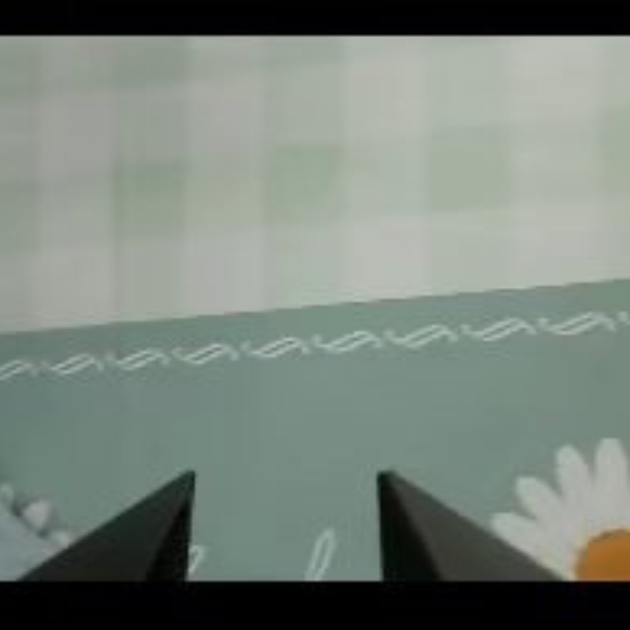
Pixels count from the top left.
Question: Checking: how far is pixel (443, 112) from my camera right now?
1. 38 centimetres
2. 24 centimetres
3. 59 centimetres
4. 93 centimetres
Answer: 1.

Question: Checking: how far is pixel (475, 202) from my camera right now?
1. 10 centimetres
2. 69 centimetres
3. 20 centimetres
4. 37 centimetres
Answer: 4.

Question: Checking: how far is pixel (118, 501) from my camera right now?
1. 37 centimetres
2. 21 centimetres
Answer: 1.

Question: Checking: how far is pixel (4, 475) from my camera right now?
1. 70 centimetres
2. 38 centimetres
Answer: 2.

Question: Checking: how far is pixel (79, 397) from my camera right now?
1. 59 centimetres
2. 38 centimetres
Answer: 2.

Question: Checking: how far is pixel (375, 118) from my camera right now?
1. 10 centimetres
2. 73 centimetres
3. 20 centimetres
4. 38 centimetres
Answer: 4.

